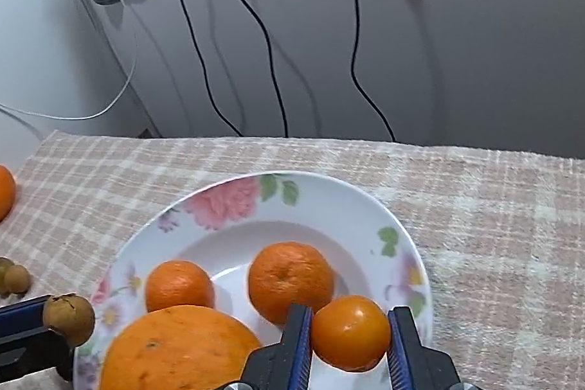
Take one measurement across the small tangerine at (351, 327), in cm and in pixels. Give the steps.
True span ≈ 2.2 cm
Endpoints: (351, 295), (351, 372)
Apparent span = 372 - 295 = 77 px
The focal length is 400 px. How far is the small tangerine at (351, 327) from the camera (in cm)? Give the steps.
Distance = focal length * true span / apparent span = 400 * 2.2 / 77 = 11.4 cm
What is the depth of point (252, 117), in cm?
55.0
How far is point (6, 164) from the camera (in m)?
0.40
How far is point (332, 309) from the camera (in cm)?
11.1
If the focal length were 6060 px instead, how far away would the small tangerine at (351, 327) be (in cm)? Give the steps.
Distance = focal length * true span / apparent span = 6060 * 2.2 / 77 = 173.1 cm
